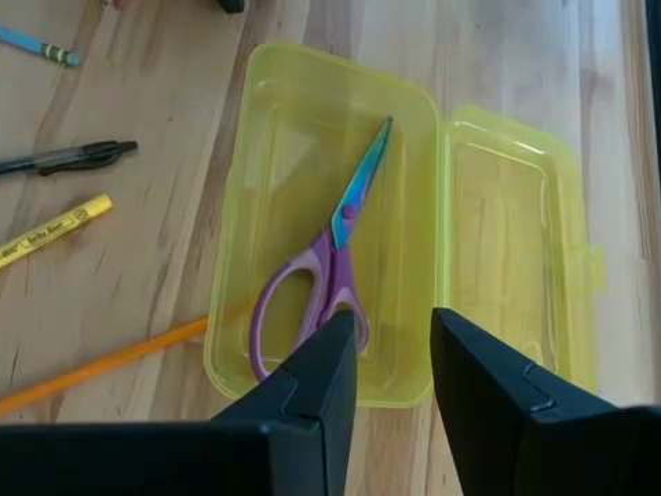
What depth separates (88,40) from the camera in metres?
0.294

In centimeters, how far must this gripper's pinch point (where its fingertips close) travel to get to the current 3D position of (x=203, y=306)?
19.1

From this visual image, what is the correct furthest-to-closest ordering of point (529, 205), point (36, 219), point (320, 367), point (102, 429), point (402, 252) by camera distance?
1. point (529, 205)
2. point (402, 252)
3. point (36, 219)
4. point (320, 367)
5. point (102, 429)

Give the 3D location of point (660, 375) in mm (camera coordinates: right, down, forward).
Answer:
(277, 107, 360)

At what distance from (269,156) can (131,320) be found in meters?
0.136

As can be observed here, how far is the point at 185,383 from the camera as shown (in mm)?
262

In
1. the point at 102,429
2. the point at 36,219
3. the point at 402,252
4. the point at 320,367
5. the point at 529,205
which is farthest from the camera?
the point at 529,205

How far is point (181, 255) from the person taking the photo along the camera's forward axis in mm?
278

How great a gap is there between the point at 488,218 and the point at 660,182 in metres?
0.211

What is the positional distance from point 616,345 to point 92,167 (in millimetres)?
407

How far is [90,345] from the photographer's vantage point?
0.253m

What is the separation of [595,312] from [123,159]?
371mm

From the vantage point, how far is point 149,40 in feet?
1.001

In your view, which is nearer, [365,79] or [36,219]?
[36,219]

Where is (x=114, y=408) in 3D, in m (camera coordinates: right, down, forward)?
(-0.118, 0.088, 0.250)

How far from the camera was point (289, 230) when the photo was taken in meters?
0.301

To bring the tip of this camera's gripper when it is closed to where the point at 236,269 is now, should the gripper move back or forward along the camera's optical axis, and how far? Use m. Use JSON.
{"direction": "forward", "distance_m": 0.177}

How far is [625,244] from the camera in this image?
384mm

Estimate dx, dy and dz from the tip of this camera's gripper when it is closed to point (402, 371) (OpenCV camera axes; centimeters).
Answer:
(3.2, 6.2, 18.1)

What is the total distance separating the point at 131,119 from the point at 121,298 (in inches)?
4.49

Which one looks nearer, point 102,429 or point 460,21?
point 102,429

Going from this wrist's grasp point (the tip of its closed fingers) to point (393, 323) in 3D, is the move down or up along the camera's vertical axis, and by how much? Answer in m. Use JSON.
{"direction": "down", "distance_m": 0.032}

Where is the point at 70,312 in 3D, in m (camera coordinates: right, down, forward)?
(-0.145, 0.036, 0.255)

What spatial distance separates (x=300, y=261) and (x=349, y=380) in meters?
0.200

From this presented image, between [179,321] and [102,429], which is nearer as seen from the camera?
[102,429]

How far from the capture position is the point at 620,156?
409mm

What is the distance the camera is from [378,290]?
12.09 inches
